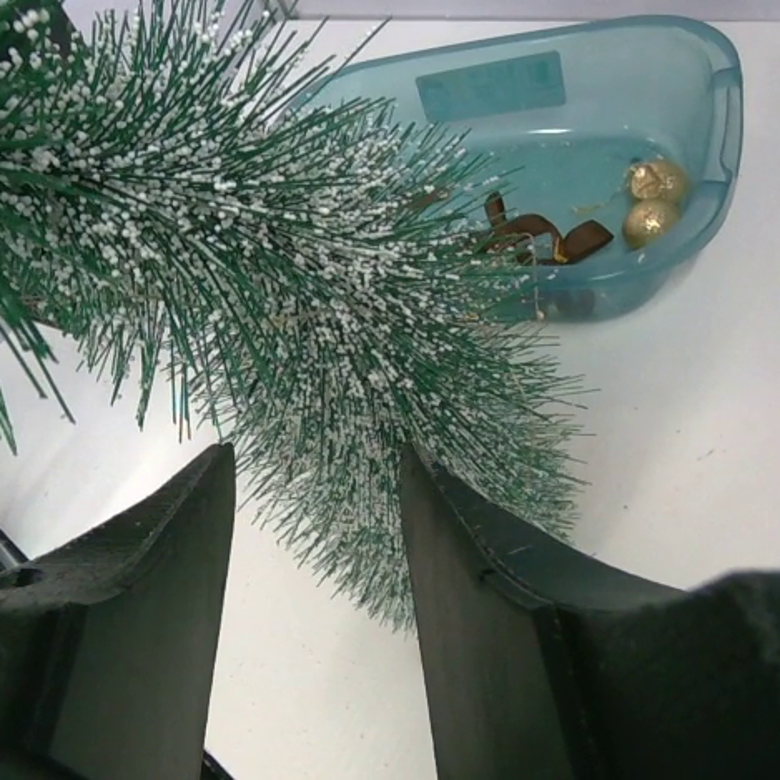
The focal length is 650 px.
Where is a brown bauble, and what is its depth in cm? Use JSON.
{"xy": [651, 218], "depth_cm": 44.5}
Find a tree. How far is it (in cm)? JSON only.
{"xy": [133, 188], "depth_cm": 11.5}
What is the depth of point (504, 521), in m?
0.096
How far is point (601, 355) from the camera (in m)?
0.446
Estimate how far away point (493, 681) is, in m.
0.068
